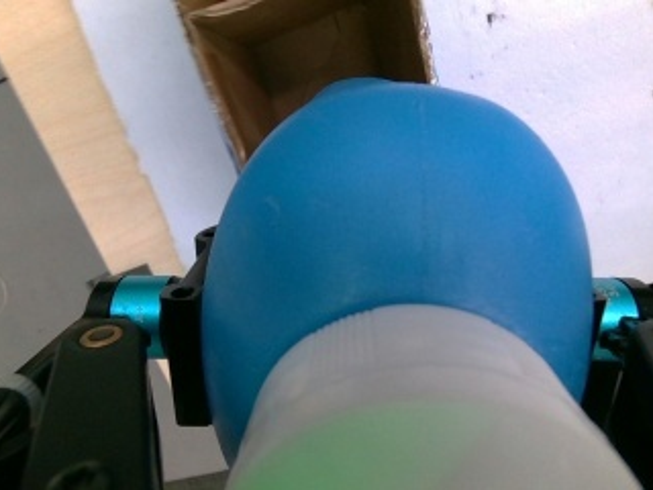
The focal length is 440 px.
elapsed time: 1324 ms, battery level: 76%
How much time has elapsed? 1324 ms
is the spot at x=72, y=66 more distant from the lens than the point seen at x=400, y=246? Yep
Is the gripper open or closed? Open around a blue object
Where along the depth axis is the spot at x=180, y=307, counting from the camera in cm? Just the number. 9.5
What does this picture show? A black gripper with teal metal parts holds a large rounded blue object with a translucent whitish piece in front of it, near an open cardboard box.
